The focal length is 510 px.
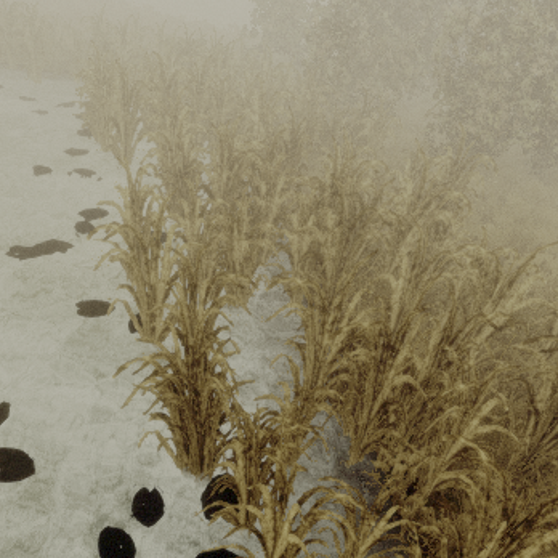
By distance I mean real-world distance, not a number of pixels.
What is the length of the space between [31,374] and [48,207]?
430 cm

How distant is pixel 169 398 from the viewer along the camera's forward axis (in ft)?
13.1

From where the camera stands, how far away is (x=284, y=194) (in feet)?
25.1

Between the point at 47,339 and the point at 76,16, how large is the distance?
20.3 m

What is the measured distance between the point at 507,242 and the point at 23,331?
27.0ft

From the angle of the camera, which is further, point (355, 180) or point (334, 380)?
point (355, 180)

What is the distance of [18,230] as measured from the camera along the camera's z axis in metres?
8.04

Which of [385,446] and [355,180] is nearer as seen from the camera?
[385,446]

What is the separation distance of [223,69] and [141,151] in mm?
3384

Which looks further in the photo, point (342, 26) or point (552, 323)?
point (342, 26)

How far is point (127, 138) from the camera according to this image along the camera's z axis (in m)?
10.2

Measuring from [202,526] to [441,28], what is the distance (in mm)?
14810

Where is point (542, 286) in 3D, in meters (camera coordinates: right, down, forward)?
(3.89, 0.17, 8.33)

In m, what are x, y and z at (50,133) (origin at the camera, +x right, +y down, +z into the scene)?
(-5.38, -3.35, 11.74)

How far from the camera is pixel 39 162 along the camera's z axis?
33.9ft

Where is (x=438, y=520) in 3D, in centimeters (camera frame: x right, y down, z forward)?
(132, 205, 435)

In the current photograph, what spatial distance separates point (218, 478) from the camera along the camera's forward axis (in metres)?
4.10

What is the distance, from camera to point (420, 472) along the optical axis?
4.61 meters

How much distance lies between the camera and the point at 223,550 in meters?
3.90

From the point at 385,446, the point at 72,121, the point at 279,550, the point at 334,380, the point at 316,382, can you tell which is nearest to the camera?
the point at 279,550

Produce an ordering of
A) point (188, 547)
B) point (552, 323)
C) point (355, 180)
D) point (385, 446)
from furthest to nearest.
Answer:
point (355, 180) > point (552, 323) > point (385, 446) > point (188, 547)

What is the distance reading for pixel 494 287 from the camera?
5.80 m

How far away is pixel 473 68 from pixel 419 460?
1047cm
